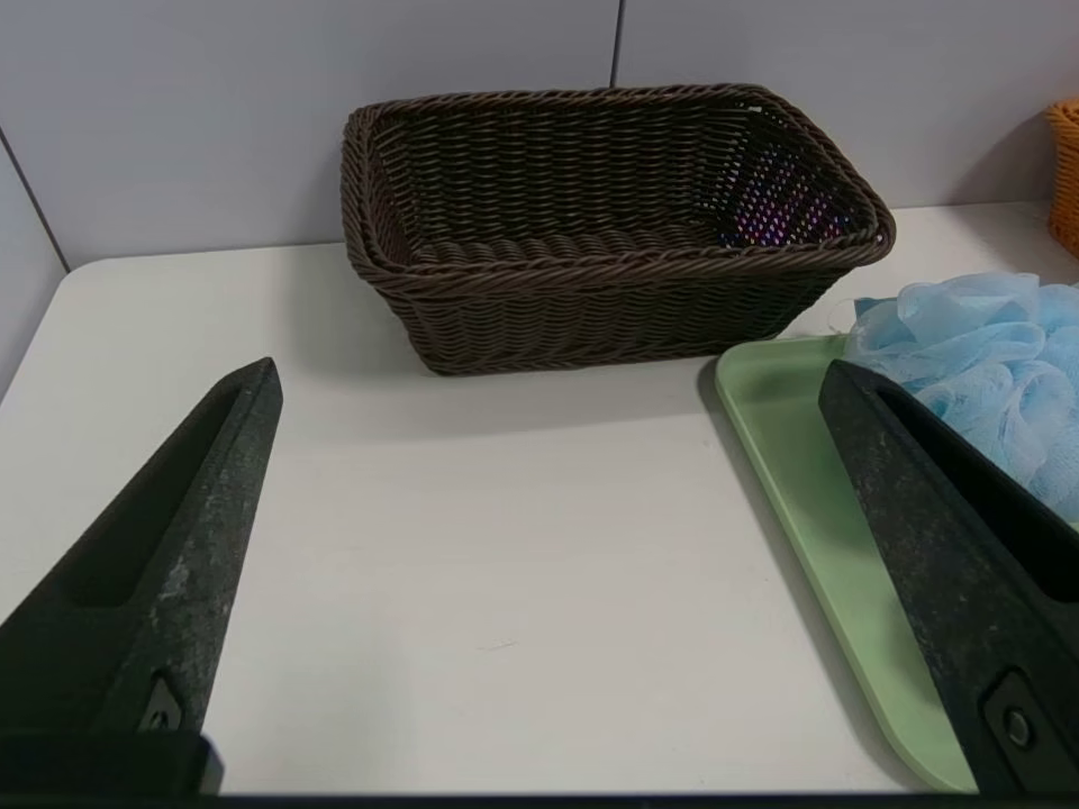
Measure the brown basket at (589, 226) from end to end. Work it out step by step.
Actual span ~ 29.3 cm
Opposite edges: (346, 241), (885, 207)
Span in the image = sqrt((885 - 346)**2 + (241 - 207)**2) = 540 px
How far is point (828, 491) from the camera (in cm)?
37.9
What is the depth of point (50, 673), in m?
0.07
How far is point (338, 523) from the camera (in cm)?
37.2
